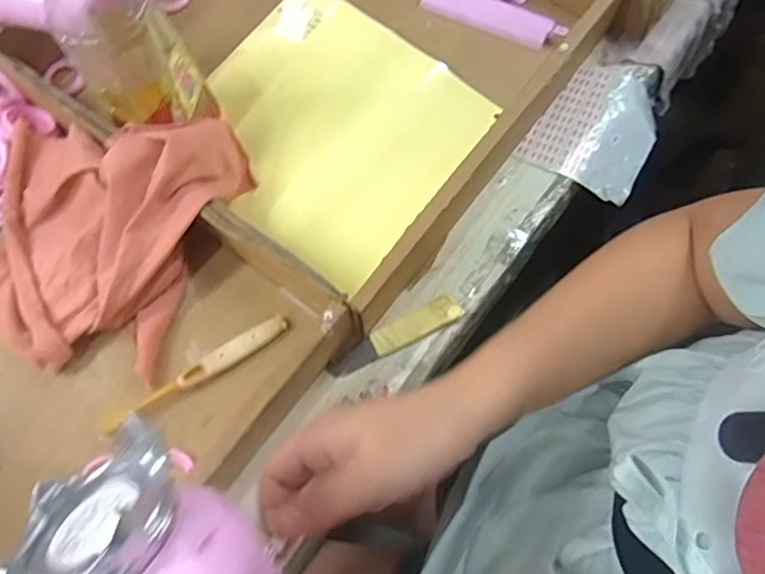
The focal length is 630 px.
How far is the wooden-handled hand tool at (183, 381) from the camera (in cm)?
42.9
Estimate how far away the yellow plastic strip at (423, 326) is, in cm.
45.0
